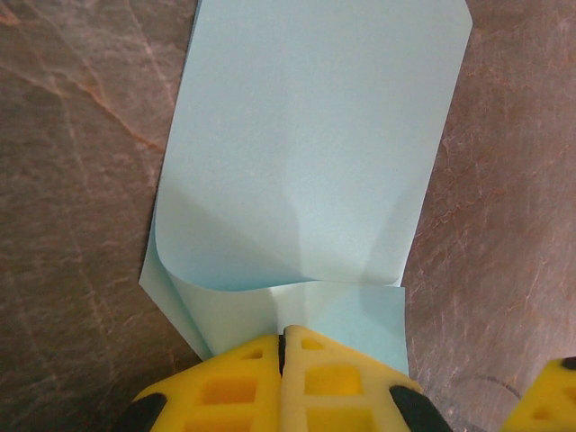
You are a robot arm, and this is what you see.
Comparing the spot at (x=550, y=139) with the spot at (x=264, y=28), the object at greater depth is the spot at (x=550, y=139).
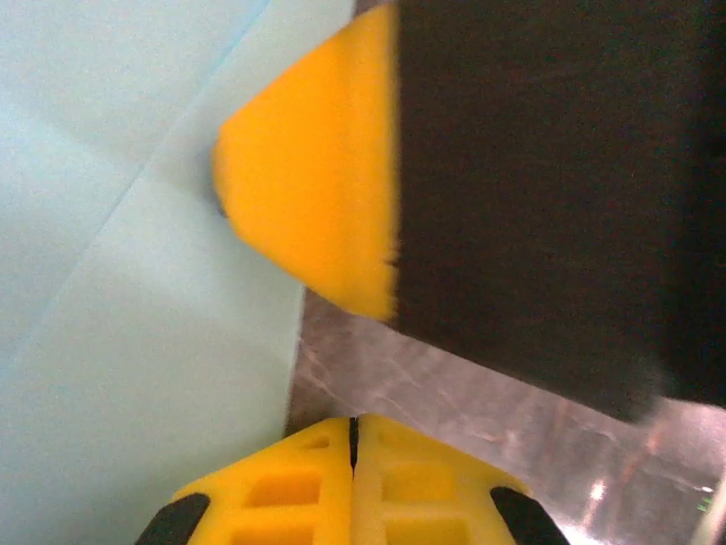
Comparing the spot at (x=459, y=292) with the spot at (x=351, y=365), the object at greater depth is the spot at (x=351, y=365).
